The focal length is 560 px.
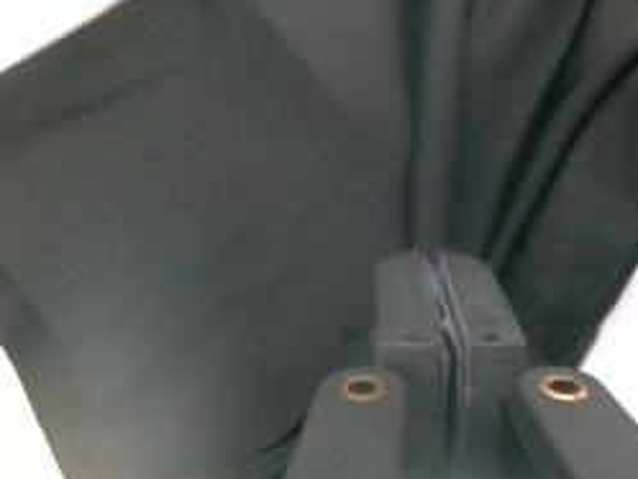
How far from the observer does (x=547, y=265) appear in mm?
127

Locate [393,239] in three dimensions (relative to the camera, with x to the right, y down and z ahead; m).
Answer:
(0.020, 0.000, 0.149)

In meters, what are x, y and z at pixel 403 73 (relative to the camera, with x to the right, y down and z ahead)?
(0.027, -0.052, 0.174)

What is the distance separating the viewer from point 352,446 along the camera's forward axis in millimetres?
59

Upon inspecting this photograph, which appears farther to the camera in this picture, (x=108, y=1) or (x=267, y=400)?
(x=108, y=1)

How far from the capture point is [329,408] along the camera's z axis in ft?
0.216

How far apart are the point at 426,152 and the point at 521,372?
96mm

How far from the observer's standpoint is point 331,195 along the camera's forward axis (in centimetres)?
16.3

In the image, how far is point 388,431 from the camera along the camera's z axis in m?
0.061

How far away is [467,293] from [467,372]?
0.016 metres

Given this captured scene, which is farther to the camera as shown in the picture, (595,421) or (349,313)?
(349,313)

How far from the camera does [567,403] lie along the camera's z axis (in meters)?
0.063

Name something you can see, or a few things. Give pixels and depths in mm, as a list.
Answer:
- black fabric (221, 213): 166 mm

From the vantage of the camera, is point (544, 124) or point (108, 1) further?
point (108, 1)

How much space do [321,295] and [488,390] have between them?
0.073 metres

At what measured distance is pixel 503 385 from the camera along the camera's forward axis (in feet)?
0.239

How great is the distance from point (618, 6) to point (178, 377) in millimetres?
168

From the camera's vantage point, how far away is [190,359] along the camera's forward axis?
135 millimetres
